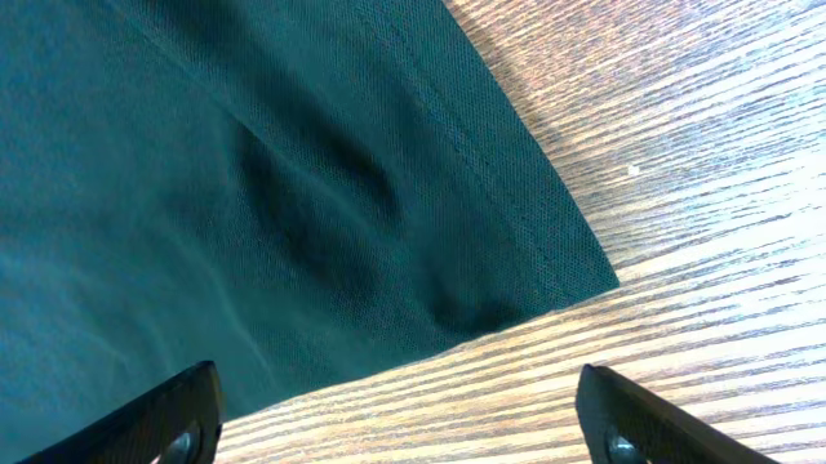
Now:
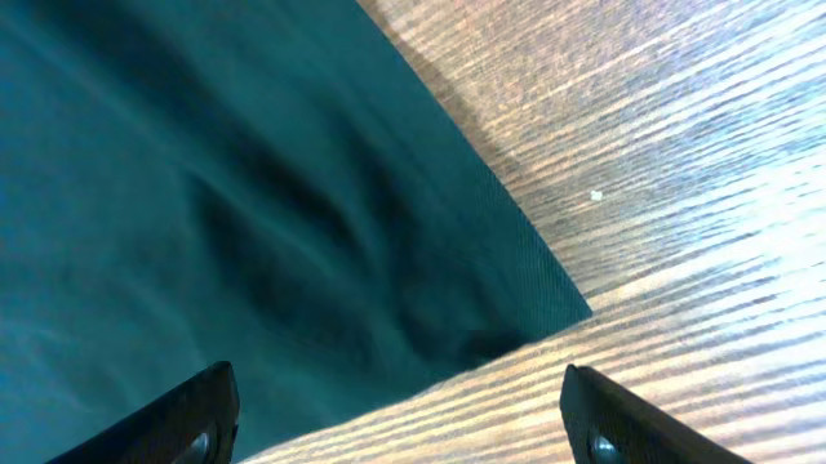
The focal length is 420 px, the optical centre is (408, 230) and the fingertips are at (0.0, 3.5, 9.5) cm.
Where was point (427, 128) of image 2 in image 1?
[475, 93]
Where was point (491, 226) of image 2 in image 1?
[529, 193]
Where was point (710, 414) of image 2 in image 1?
[721, 388]
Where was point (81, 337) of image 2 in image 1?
[115, 282]
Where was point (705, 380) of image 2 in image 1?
[720, 355]
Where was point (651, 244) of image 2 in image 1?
[682, 221]
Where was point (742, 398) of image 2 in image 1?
[753, 374]
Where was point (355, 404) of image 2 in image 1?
[377, 361]
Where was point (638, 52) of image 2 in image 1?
[691, 29]
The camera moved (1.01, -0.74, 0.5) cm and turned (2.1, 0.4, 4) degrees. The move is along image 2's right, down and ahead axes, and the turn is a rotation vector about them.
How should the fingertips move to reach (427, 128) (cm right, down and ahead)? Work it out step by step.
Same point in image 1: (475, 93)
Lens distortion: small
Without the rotation = (475, 93) rotated by (-2.1, -0.4, -4) degrees = (462, 106)
Parallax in x = 462 - 427 = 35 px
Pixels from centre = 462 - 408 = 54 px
Depth = (focal length · move right - pixels from centre · move ahead) / parallax = (420 · 1.01 - 54 · 0.5) / 35 = (424.2 - 27) / 35 = 397.2 / 35 = 11.3 cm
Right of the camera = (x - centre x) · depth / focal length = (427 - 408) · 11.3 / 420 = 0.5 cm
Down from the camera = (y - centre y) · depth / focal length = (128 - 230) · 11.3 / 420 = -2.7 cm
Offset = (right, down, depth) - fingertips = (0.5, -2.7, 11.3) - (0.0, 3.5, 9.5) = (0.5, -6.2, 1.8) cm
Between the fingers? no
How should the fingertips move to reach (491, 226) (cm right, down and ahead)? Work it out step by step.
Same point in image 1: (529, 193)
Lens distortion: small
Without the rotation = (529, 193) rotated by (-2.1, -0.4, -4) degrees = (523, 200)
Parallax in x = 523 - 491 = 32 px
Pixels from centre = 523 - 408 = 115 px
Depth = (focal length · move right - pixels from centre · move ahead) / parallax = (420 · 1.01 - 115 · 0.5) / 32 = (424.2 - 57.5) / 32 = 366.7 / 32 = 11.5 cm
Right of the camera = (x - centre x) · depth / focal length = (491 - 408) · 11.5 / 420 = 2.3 cm
Down from the camera = (y - centre y) · depth / focal length = (226 - 230) · 11.5 / 420 = -0.1 cm
Offset = (right, down, depth) - fingertips = (2.3, -0.1, 11.5) - (0.0, 3.5, 9.5) = (2.3, -3.6, 2.0) cm
Between the fingers? no
